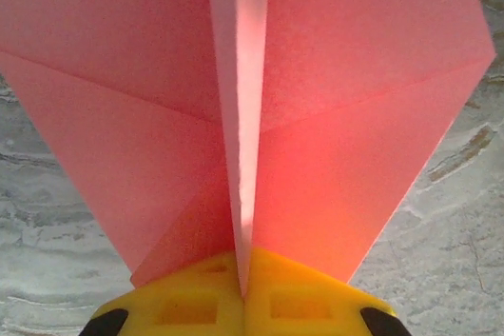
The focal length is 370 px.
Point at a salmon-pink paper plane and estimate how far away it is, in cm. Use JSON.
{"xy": [318, 50], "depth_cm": 6.8}
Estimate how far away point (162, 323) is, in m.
0.06
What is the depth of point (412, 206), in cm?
11.6
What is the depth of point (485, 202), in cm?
11.8
